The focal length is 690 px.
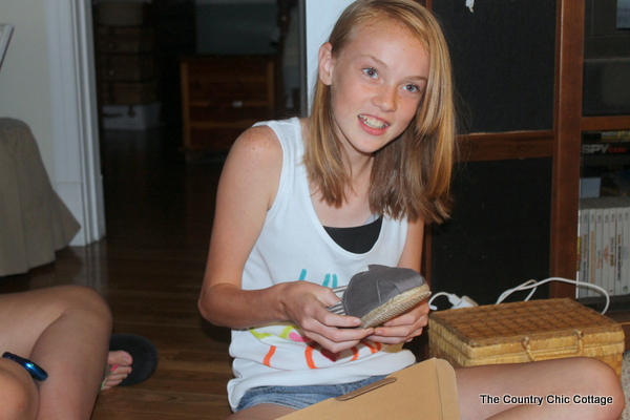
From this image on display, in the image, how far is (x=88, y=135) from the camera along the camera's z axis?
9.66 feet

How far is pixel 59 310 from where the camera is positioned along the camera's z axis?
1.30 m

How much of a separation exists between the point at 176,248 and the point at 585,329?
1889 mm

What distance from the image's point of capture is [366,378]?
3.60 ft

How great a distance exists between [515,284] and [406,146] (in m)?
0.57

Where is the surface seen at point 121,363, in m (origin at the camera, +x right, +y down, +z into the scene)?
(-0.45, 0.35, 1.59)

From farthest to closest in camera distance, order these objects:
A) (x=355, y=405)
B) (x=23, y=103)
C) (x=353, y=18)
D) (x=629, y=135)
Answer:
(x=23, y=103), (x=629, y=135), (x=353, y=18), (x=355, y=405)

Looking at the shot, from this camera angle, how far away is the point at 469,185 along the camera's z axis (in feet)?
5.06

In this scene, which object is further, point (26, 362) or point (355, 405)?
point (26, 362)

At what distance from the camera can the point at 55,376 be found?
3.74 ft

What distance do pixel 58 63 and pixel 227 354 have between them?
1.64m

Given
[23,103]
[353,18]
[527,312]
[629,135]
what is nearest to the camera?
[353,18]

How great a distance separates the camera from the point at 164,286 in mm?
2381

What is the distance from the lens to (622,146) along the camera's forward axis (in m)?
1.73

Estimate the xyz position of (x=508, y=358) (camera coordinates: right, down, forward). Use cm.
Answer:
(36, 28, 127)

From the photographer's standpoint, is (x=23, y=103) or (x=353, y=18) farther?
(x=23, y=103)

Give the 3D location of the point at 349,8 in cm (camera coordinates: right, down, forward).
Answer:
(6, -34, 115)

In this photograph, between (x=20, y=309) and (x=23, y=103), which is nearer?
(x=20, y=309)

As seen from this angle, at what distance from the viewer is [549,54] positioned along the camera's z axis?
1.53 meters

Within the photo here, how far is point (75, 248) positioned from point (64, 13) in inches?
38.1

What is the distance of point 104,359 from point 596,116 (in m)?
1.20

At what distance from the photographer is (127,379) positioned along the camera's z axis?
1.61 metres

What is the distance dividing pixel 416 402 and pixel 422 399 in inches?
0.6
